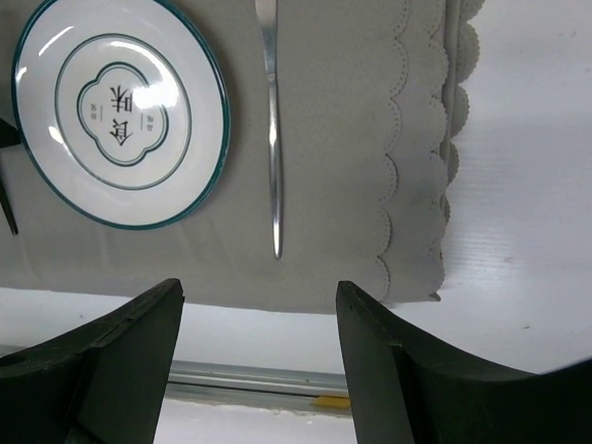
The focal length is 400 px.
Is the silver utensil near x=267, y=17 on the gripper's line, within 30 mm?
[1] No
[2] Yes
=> [2] Yes
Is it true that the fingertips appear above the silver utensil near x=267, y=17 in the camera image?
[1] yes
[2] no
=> [2] no
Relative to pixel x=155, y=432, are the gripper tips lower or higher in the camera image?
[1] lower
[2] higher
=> [2] higher
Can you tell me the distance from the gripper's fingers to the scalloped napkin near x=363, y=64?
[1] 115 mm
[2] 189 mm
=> [2] 189 mm
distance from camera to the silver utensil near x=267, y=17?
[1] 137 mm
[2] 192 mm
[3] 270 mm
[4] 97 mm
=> [3] 270 mm
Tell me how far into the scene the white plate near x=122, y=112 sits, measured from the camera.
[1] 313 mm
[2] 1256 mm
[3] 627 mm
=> [1] 313 mm
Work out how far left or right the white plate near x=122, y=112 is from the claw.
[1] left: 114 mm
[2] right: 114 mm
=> [1] left: 114 mm
